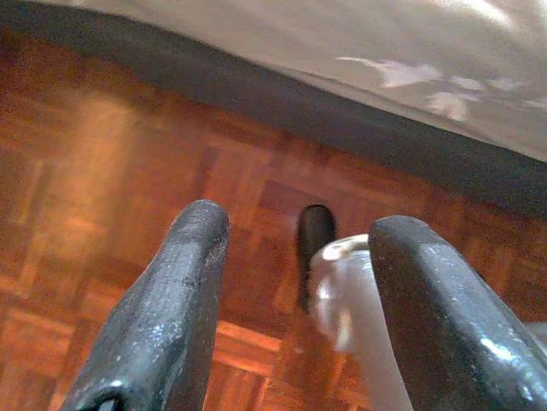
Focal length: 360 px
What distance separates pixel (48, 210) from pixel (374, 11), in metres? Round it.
0.67 metres.
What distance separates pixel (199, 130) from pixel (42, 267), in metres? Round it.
0.40 metres.
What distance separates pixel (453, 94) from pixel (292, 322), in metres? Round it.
0.50 metres.
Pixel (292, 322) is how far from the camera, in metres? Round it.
0.69 metres.
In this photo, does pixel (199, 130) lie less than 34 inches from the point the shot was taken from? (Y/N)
Y.
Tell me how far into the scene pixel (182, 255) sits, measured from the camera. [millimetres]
70 millimetres.
